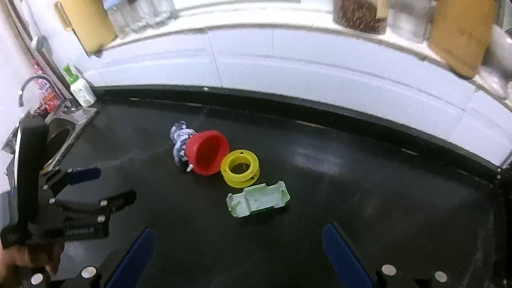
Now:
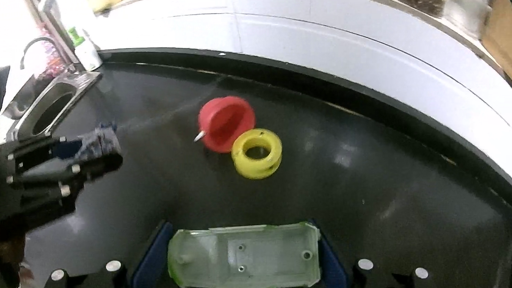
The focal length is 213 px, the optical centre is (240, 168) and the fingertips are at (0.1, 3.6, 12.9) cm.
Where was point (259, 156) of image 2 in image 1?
[242, 170]
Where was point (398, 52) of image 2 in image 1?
[350, 71]
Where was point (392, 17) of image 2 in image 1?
[339, 43]
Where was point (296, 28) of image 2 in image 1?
[264, 63]
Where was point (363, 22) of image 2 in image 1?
[317, 51]
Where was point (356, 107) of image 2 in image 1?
[320, 121]
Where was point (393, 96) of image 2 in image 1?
[350, 107]
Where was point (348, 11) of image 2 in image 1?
[304, 44]
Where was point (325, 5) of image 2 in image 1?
[284, 42]
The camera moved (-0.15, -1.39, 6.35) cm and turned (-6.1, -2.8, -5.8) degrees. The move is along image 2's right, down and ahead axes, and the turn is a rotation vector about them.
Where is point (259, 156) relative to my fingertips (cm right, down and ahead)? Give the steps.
Same point in image 1: (242, 170)
Lens distortion: small
Corrected for the turn = (242, 170) rotated by (6.1, 2.8, 5.8) degrees = (253, 148)
Disparity in y = 148 − 156 = -8 px, too small to triangulate
Estimated depth ≈ 25.6 cm
Right of the camera = (x − centre x) × depth ÷ focal length = (259 − 240) × 25.6 ÷ 213 = 2.3 cm
Down from the camera = (y − centre y) × depth ÷ focal length = (156 − 168) × 25.6 ÷ 213 = -1.4 cm
From the fingertips = (right, down, depth) − fingertips = (2.3, -1.4, 25.6) − (0.1, 3.6, 12.9) = (2.2, -5.0, 12.7) cm
Between the fingers? no
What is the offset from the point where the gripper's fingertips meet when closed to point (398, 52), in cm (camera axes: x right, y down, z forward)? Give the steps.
Same point in image 1: (350, 71)
Lens distortion: too large to triangulate
Estimated depth ≈ 17.0 cm
Right of the camera ≈ 18.7 cm
Down from the camera ≈ -13.8 cm
From the fingertips = (right, down, depth) − fingertips = (18.7, -13.8, 17.0) − (0.1, 3.6, 12.9) = (18.6, -17.4, 4.1) cm
Between the fingers? no
